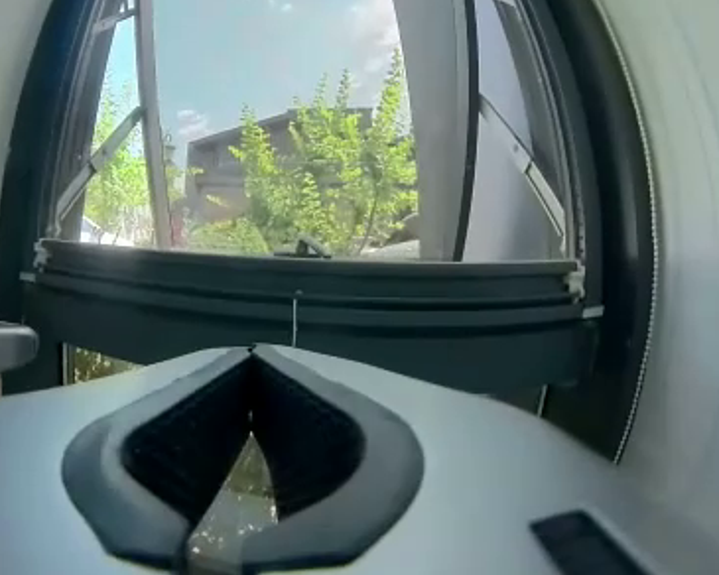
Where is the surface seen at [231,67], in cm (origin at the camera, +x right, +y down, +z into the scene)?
(-22.3, -41.6, 43.2)

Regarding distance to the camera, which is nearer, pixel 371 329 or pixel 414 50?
pixel 371 329

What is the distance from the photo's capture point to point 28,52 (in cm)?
15.0

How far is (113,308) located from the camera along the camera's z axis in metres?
0.268

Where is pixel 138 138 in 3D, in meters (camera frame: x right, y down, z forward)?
(-0.441, -0.290, 0.444)

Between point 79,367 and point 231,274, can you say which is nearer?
point 231,274

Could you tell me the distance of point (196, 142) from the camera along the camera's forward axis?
485mm

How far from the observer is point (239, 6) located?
0.378m

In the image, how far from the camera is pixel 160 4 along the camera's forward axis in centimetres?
33.4

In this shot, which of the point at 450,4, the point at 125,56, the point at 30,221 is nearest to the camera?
the point at 30,221

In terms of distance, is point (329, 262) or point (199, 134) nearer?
point (329, 262)

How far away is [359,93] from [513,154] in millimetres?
291

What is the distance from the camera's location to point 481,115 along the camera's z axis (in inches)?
20.40

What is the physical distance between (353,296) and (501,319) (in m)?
0.153

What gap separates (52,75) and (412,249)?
71.9 centimetres

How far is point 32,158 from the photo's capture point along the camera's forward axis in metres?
0.204

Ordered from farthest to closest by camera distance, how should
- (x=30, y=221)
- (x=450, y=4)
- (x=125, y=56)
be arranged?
(x=450, y=4)
(x=125, y=56)
(x=30, y=221)

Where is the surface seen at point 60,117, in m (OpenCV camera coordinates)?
(-0.387, -0.208, 0.218)

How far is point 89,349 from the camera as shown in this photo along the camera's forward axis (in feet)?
0.903

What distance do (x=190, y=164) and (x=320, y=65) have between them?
13.16 inches

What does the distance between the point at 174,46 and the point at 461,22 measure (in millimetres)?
580

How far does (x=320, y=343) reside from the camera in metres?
0.302

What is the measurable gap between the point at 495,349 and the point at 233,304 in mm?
269
